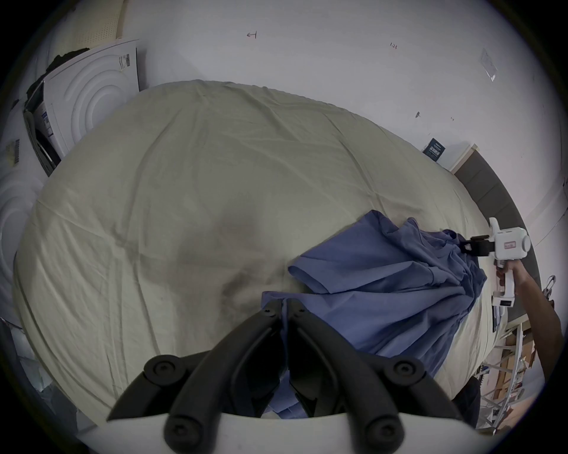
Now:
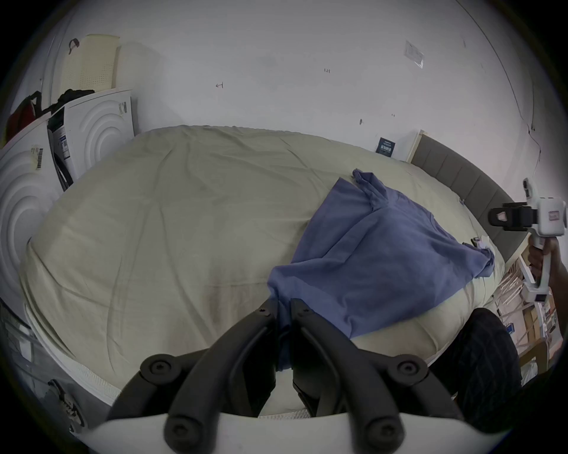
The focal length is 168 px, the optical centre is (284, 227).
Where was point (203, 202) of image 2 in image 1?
[204, 273]
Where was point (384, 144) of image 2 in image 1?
[434, 147]
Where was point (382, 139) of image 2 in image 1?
[433, 140]
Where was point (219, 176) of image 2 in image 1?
[234, 197]
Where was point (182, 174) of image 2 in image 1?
[173, 183]
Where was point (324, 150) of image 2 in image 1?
[380, 147]
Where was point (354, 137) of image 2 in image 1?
[406, 130]
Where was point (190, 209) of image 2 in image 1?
[183, 286]
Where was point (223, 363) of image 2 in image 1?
on the gripper
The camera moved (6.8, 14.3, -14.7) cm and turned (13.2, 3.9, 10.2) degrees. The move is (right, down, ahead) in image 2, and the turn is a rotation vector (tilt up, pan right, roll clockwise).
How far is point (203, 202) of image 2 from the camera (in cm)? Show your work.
In image 1: (204, 273)
Lens distortion: too large to triangulate
Depth ≈ 28.6 cm
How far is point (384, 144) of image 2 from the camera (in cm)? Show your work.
In image 1: (434, 147)
Lens distortion: too large to triangulate
Depth ≈ 111.1 cm
